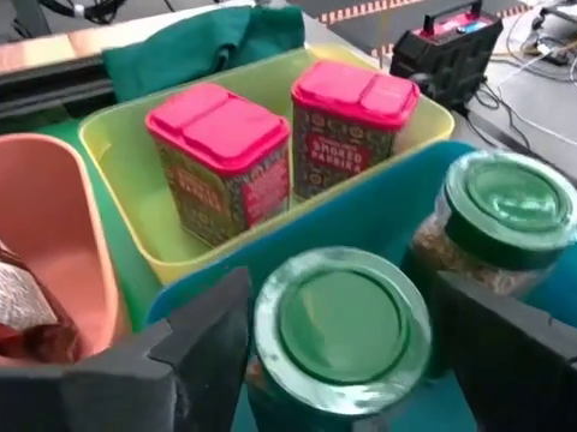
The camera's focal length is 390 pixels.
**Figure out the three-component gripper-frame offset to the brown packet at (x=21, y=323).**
left 0.126 m, then down 0.038 m, then forward 0.033 m

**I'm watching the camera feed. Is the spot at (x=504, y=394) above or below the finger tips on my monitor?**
below

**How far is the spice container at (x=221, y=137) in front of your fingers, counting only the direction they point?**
about 0.097 m

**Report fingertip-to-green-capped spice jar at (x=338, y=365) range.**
about 0.028 m

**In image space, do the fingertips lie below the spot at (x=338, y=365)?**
no

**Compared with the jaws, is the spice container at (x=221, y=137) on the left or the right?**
left

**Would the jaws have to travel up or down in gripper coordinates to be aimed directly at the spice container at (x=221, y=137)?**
up

